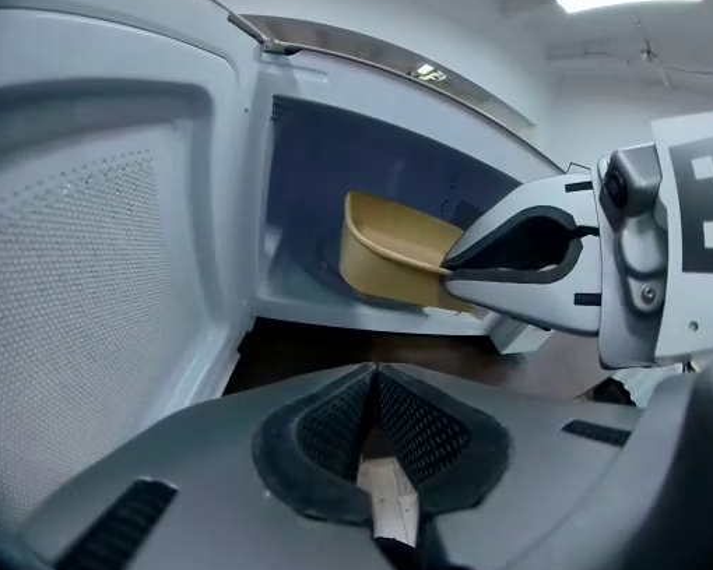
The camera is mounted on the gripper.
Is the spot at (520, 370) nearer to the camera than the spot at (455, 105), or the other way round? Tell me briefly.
The spot at (455, 105) is in front.

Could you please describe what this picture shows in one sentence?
A robotic gripper holds a yellowish-tan container at the opening of a white microwave with its door open, while another gripper's jaws are visible in the foreground.

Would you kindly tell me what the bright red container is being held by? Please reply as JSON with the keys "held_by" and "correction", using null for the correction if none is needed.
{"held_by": "a robotic gripper", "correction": "The container is yellowish-tan, not bright red."}

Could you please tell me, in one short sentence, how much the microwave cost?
I'm afraid the photo can't tell us what the microwave cost.

